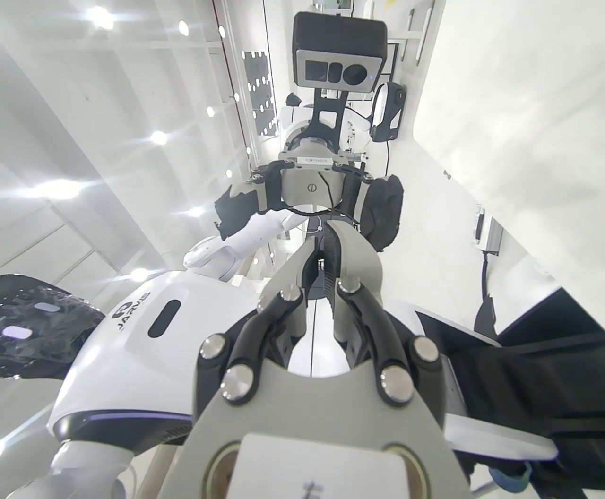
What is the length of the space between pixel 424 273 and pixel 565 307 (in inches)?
57.24

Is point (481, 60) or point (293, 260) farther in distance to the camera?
point (481, 60)

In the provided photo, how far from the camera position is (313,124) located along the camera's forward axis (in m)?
0.230

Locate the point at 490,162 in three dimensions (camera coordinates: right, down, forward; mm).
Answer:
(257, -106, 318)

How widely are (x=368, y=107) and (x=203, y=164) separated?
454.5 cm

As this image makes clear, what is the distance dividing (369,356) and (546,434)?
703mm

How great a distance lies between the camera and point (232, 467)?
0.158 feet

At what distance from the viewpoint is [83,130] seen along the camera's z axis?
3.482m

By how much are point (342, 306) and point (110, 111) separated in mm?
5714

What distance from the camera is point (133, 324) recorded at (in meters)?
0.352

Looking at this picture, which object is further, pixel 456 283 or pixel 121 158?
pixel 121 158

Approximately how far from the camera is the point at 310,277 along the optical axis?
0.105 metres

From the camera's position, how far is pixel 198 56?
5213 mm

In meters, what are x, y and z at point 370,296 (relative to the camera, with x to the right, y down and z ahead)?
(0.020, 0.025, 0.084)

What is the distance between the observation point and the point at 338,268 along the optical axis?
0.322 feet

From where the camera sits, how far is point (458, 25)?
0.412 metres

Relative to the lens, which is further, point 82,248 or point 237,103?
point 237,103

